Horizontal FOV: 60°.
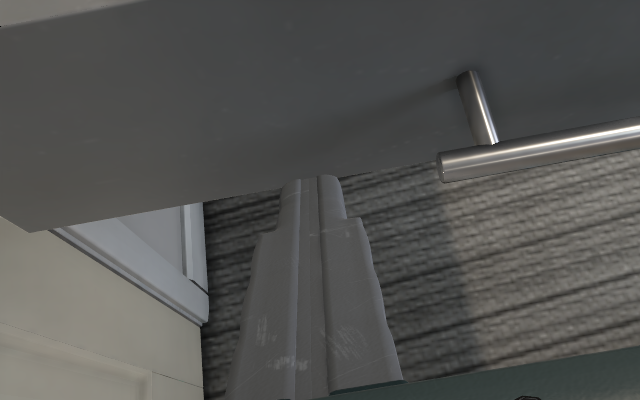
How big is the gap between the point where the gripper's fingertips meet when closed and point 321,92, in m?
0.046

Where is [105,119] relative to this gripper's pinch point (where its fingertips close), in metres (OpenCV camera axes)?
(-0.081, -0.034, 0.006)

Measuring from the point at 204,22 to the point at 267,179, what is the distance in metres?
0.113

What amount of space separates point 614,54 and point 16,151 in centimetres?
24.5

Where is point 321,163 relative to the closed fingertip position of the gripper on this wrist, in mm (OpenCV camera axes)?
(3, -21, 63)

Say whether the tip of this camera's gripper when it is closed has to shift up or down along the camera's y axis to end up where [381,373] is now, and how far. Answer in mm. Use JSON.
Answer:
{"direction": "down", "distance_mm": 27}

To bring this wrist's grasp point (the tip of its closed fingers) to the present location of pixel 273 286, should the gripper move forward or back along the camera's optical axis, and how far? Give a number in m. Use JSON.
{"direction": "back", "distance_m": 0.077}

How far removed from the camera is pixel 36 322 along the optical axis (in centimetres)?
50.3

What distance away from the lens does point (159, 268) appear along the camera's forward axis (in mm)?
799

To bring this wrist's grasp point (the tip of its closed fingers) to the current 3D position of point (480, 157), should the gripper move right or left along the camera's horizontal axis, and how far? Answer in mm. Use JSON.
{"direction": "right", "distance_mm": 60}

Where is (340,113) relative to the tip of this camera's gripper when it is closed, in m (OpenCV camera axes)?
(0.011, -0.039, 0.026)

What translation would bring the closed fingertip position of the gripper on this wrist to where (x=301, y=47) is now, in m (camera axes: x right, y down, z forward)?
(-0.004, -0.056, -0.015)

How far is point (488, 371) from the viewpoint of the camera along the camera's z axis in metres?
0.076

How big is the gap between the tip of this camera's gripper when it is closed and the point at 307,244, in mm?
58

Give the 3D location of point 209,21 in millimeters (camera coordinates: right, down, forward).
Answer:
(-35, -57, 176)

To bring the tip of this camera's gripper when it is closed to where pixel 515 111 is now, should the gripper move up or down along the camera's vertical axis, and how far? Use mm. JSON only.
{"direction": "up", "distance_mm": 43}

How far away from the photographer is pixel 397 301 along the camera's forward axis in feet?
3.241

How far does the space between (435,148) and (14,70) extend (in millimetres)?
183

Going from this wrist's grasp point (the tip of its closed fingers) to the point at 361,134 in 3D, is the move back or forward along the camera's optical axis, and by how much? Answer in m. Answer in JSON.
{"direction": "forward", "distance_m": 0.044}

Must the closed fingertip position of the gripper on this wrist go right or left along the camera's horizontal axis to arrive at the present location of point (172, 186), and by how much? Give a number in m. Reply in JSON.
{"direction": "left", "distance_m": 0.070}
